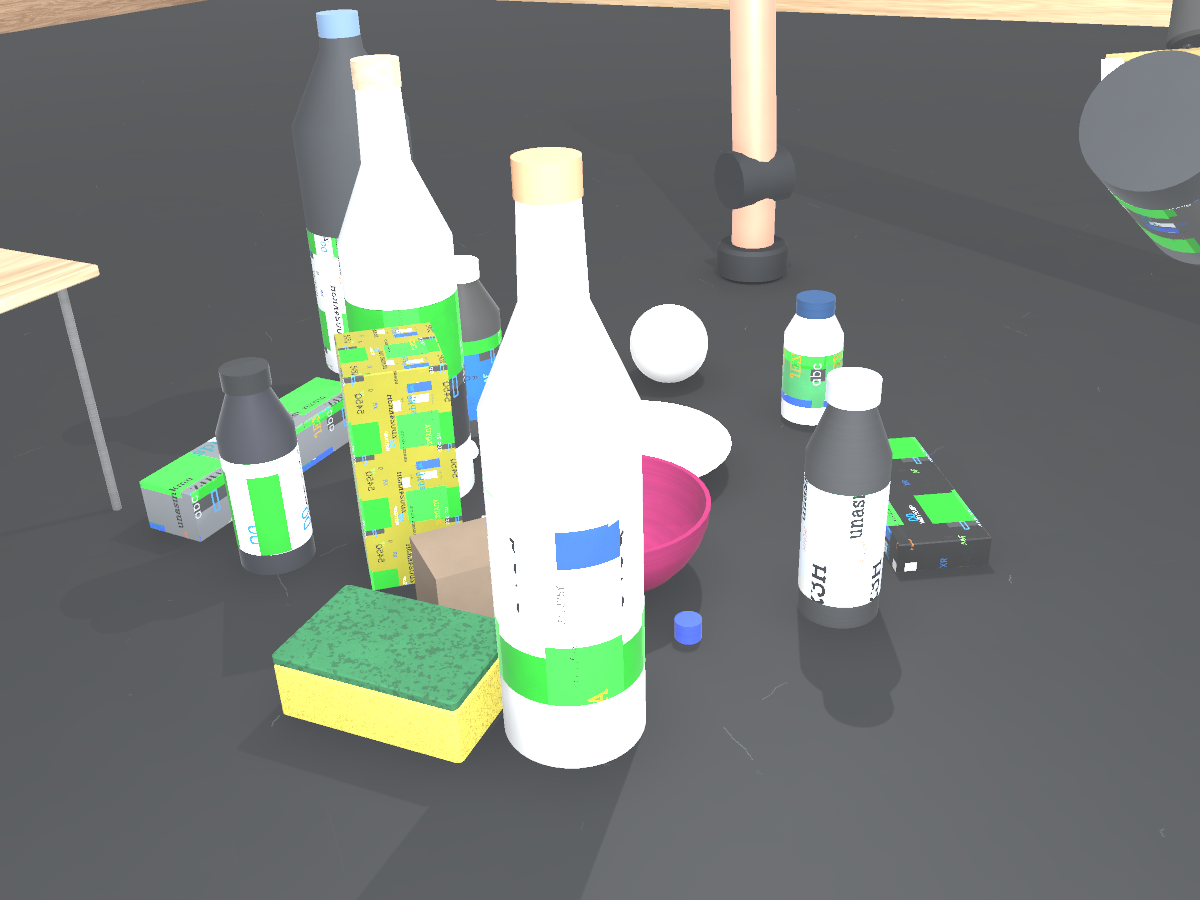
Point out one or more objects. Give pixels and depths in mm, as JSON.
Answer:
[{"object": "box", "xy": [398, 442], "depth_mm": 702}]

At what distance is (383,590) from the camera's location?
0.744m

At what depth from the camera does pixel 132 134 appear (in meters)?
1.973

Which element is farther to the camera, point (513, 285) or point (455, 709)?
point (513, 285)

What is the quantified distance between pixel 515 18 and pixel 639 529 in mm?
2819

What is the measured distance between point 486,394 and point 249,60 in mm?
2375

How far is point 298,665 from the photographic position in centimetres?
61.4

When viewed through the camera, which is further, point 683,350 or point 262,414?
point 683,350

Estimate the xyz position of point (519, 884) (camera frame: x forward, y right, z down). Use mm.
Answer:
(531, -36, 196)

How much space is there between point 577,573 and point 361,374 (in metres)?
0.212

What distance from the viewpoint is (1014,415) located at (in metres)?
0.936

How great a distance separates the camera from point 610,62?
8.066ft

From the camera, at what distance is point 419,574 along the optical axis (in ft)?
2.292

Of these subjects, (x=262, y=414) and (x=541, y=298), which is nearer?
(x=541, y=298)

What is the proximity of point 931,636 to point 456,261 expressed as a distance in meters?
0.445

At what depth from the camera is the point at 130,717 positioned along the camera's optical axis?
64.2 cm

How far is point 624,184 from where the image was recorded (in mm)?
1593

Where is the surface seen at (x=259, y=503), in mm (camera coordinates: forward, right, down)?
(739, -214, 34)
